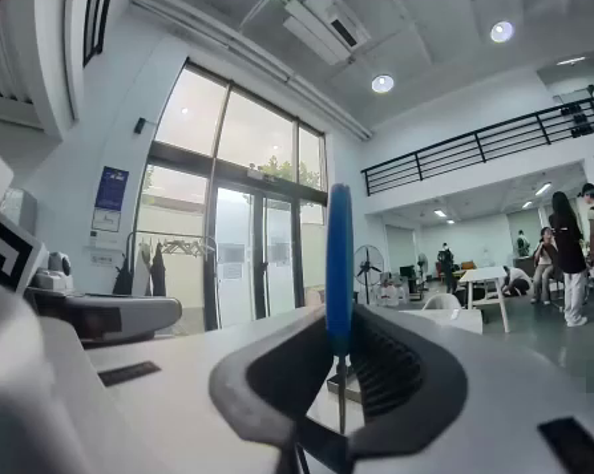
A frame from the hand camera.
[INFO] pixel x=448, y=225 camera distance: 5.65 m.
[INFO] pixel x=218, y=325 observed depth: 2.69 m.
[INFO] 3D distance between pixel x=327, y=153 and pixel x=246, y=101: 2.20 m.
